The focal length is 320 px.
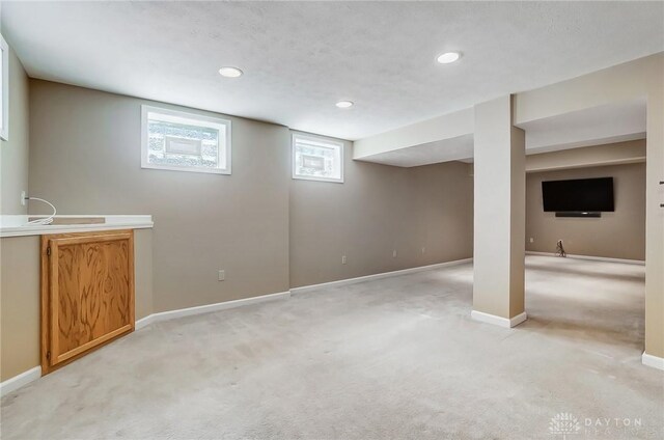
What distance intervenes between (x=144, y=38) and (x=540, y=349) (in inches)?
164

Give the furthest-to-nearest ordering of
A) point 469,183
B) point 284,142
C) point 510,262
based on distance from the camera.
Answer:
point 469,183 > point 284,142 > point 510,262

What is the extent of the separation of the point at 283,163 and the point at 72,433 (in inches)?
144

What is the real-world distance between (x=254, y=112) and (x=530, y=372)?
3.96m

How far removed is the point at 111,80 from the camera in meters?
3.11

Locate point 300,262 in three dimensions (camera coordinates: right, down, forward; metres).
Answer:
(-0.51, 0.67, 5.07)

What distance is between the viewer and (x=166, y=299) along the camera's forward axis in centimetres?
376

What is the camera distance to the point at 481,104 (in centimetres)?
362

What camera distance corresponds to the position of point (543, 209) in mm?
9266

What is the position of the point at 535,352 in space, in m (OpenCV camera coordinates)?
(1.80, 1.17, 2.79)

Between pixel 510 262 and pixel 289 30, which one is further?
pixel 510 262

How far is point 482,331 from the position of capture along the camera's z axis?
10.8 feet

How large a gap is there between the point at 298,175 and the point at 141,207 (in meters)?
2.23

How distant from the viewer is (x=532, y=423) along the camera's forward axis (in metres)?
1.82

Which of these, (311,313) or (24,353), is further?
(311,313)

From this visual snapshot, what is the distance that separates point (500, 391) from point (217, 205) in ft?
11.8

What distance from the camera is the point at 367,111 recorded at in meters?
4.04

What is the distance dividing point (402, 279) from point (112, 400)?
4.79 m

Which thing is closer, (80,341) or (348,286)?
(80,341)

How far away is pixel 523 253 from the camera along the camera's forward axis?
11.8 feet

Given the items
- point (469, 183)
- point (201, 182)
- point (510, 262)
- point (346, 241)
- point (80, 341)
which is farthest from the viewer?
point (469, 183)

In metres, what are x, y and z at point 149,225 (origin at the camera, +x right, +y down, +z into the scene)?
(-2.07, 0.06, 3.59)

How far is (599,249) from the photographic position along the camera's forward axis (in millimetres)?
8203
